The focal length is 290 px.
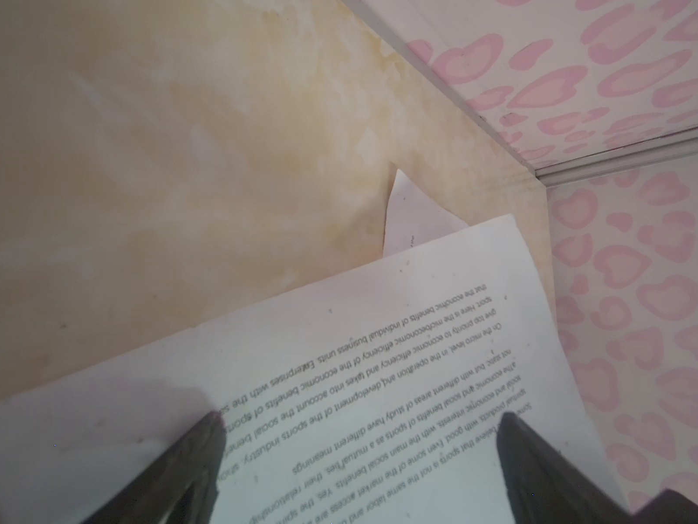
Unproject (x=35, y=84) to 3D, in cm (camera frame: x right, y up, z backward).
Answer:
(-8.0, 4.3, -7.8)

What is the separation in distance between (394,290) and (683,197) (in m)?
0.611

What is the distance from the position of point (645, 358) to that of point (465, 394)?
1.900 feet

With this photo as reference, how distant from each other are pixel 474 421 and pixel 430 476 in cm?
3.2

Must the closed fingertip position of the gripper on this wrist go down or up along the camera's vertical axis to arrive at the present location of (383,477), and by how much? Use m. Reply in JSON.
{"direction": "down", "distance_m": 0.038}

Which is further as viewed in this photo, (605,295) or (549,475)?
(605,295)

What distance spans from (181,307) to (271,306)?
3.3cm

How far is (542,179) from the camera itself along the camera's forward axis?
1.855ft

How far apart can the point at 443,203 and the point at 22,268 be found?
0.230 metres

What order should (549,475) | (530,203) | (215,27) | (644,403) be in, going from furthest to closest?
1. (644,403)
2. (530,203)
3. (215,27)
4. (549,475)

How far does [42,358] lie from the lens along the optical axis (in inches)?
2.98

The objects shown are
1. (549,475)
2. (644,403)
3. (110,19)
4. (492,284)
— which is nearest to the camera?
(549,475)

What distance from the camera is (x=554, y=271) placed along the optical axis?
1.905 feet

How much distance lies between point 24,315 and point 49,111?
4.9cm

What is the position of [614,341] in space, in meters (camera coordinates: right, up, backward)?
(0.485, -0.136, -0.518)

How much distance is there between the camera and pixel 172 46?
10.1 centimetres

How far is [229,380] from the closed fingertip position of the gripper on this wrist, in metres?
0.048

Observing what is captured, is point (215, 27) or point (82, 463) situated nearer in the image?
point (82, 463)

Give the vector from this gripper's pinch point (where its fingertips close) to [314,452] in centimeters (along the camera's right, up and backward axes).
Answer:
(-1.7, -2.3, -2.8)

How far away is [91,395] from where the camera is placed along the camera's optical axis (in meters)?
0.081

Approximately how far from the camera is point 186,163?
102 millimetres

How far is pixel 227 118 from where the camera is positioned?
4.46 inches

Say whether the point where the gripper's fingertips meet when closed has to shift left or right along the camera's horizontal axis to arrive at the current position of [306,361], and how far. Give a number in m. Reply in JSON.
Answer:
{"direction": "left", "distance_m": 0.021}

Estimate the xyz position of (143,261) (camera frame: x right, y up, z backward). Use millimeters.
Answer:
(-62, 0, -92)

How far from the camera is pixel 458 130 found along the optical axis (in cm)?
26.6

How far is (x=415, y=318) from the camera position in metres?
0.150
